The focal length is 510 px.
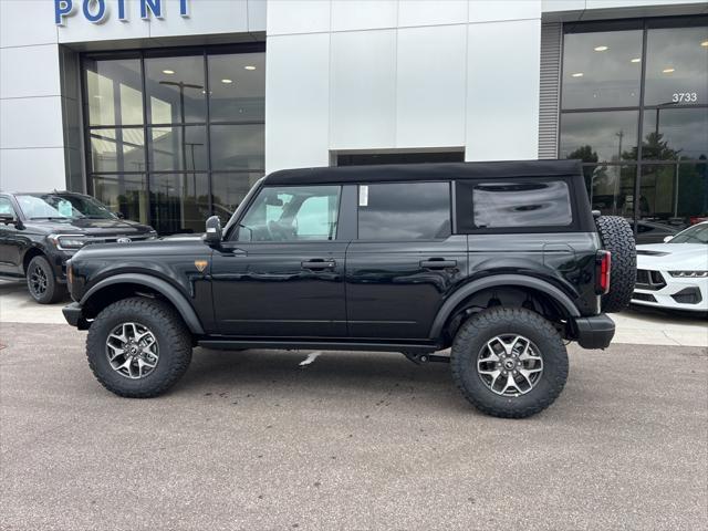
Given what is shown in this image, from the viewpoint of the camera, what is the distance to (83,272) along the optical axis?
4102 millimetres

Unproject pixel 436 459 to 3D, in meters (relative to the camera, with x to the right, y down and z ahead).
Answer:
(0.50, 1.17, 3.07)

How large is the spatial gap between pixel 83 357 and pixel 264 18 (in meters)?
9.17

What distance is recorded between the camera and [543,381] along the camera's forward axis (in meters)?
3.57

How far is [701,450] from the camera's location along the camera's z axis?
319 cm

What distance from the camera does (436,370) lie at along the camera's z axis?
4.86 meters

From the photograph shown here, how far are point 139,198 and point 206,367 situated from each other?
1024cm

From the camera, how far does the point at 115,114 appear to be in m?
13.8

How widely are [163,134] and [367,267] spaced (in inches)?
456

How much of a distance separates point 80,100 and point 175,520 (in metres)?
13.9

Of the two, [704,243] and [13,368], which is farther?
[704,243]

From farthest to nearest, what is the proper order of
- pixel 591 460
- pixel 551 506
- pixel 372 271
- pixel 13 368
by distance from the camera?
pixel 13 368, pixel 372 271, pixel 591 460, pixel 551 506

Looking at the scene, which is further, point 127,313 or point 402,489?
point 127,313

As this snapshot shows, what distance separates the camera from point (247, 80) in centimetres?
1301

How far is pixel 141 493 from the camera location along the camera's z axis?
2.71 meters

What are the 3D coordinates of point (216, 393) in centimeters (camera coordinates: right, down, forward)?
(-114, 106, 421)

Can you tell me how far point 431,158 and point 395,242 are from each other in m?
7.70

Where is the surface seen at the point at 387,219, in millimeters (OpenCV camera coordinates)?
(255, -347, 3850)

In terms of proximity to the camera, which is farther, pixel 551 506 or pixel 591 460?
pixel 591 460

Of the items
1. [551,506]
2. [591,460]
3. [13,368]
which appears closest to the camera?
[551,506]

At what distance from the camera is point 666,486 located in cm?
278

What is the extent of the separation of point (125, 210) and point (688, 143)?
45.4 feet

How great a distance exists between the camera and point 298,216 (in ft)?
13.1
